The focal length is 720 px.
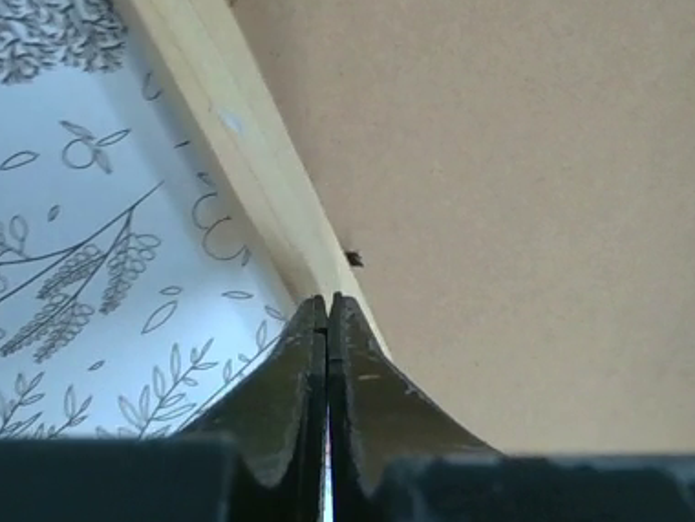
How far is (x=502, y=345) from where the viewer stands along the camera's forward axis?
208 millimetres

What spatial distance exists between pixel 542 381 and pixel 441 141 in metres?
0.092

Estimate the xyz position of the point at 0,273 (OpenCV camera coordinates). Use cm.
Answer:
(-6.6, 0.2, 13.4)

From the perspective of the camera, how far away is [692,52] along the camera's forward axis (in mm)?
208

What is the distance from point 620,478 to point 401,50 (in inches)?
5.30

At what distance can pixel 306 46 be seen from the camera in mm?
144

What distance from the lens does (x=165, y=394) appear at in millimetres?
162

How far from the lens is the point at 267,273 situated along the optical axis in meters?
0.165

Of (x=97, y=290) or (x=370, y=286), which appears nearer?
(x=97, y=290)

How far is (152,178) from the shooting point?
0.143 metres

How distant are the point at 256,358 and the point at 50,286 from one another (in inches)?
2.04

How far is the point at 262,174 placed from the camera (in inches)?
5.56

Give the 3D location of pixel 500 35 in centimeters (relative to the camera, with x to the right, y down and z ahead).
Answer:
(3.6, -5.4, 16.9)

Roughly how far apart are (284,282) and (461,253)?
5.4cm

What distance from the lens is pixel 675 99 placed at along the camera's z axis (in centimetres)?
21.1

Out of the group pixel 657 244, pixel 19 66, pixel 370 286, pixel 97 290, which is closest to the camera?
pixel 19 66

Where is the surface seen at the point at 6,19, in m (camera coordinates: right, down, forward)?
(-0.059, -0.041, 0.119)

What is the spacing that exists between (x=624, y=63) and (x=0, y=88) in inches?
6.15

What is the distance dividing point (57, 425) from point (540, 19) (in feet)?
0.476

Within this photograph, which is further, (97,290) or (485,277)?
(485,277)

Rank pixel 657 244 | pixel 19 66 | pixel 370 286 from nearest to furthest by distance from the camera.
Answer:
pixel 19 66 → pixel 370 286 → pixel 657 244

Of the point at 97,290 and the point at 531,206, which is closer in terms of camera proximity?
the point at 97,290

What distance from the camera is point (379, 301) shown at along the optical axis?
0.584 feet
